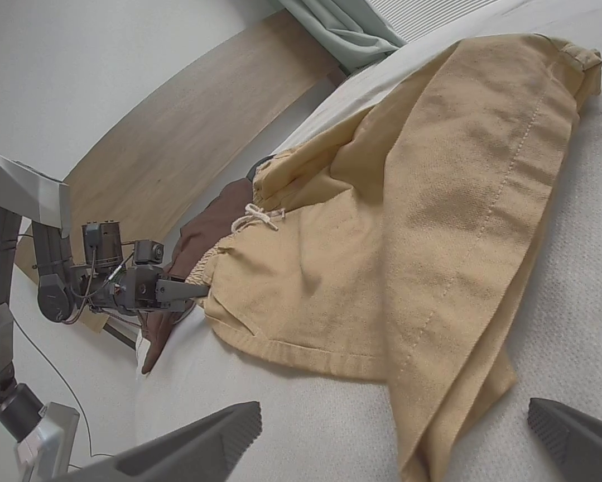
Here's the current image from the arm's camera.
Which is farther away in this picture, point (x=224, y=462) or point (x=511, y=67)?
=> Point (x=511, y=67)
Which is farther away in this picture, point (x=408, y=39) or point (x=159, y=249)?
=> Point (x=408, y=39)
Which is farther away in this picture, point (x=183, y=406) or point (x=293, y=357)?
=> Point (x=183, y=406)
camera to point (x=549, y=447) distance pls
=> 48 mm
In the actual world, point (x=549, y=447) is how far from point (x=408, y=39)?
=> 1430 mm
